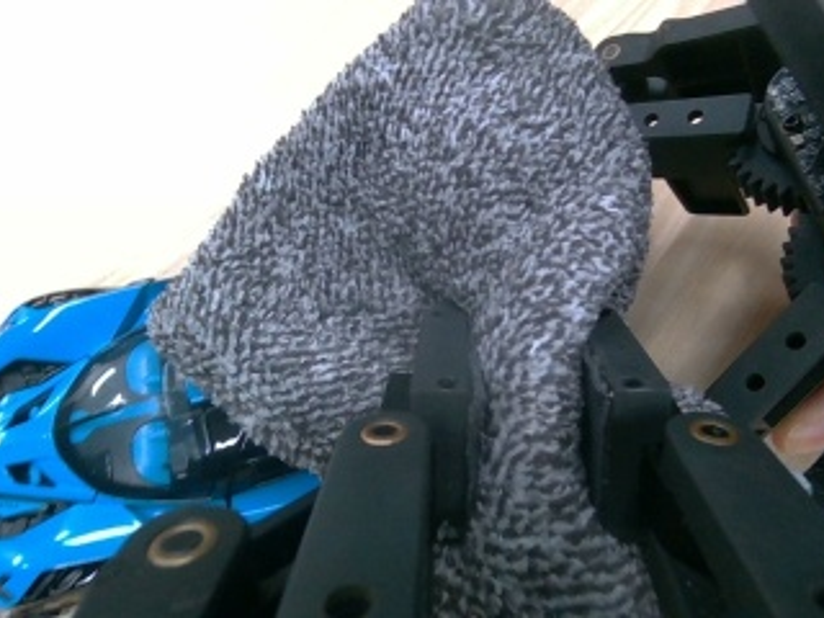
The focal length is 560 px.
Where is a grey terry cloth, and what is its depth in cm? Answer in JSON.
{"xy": [431, 194], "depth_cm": 9.5}
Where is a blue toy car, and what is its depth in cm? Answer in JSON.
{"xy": [70, 426], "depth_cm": 12.0}
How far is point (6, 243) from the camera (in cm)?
16.1
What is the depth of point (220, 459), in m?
0.105
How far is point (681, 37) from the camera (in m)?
0.132
